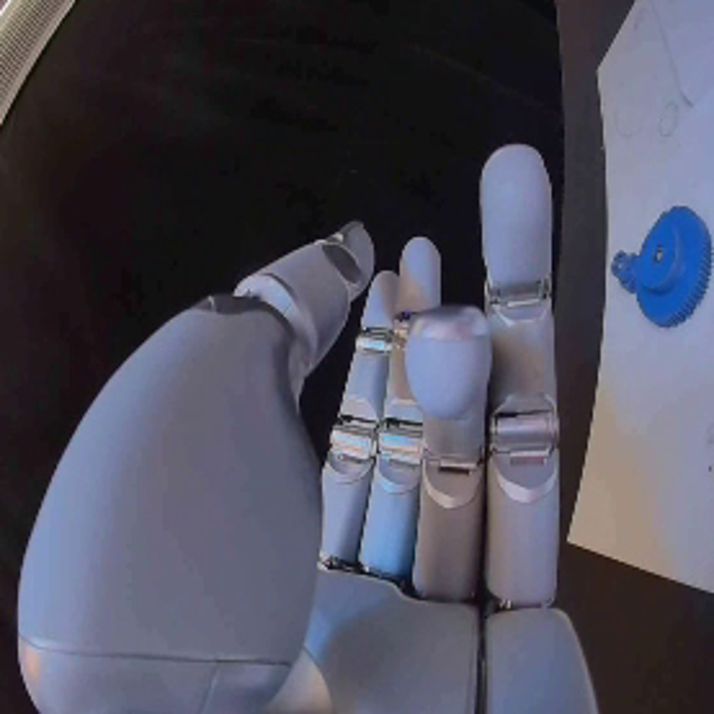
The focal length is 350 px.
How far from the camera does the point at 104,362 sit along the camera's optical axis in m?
0.596

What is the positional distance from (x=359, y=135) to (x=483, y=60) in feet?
0.976

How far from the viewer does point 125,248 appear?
62.9 cm

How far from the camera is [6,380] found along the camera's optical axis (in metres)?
0.605

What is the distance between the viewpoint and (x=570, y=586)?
0.852 feet

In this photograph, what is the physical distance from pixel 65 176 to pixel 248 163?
0.560 metres

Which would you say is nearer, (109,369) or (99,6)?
(109,369)

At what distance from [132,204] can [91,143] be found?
273mm

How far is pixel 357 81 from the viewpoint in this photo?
63.0cm

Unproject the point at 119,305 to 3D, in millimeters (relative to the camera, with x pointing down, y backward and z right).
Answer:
(-89, -611, -480)

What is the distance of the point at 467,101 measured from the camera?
0.597 meters

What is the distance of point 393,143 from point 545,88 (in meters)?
0.342

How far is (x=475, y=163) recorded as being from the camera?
0.581 m

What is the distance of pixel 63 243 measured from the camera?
645 mm

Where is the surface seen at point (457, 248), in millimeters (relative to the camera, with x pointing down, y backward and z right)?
(-140, -562, 166)

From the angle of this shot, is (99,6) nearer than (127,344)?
No

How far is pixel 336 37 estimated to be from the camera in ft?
2.145

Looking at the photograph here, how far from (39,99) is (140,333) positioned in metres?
0.937

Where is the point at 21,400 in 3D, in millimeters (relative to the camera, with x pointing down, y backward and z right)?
(83, -595, -799)

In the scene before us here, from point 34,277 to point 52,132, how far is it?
0.398m
